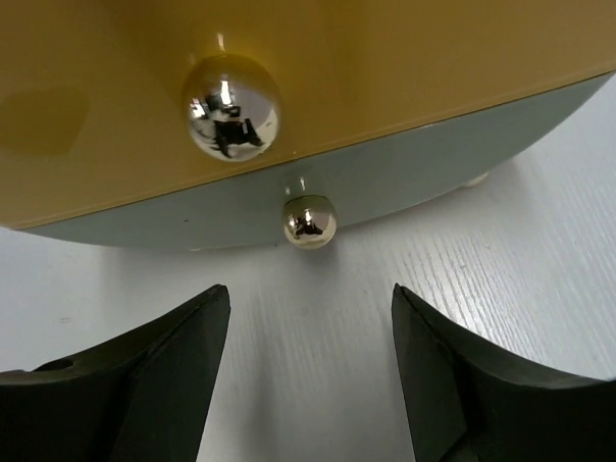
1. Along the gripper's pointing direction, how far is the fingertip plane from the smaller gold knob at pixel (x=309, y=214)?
1.0 inches
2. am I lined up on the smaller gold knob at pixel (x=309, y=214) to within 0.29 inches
no
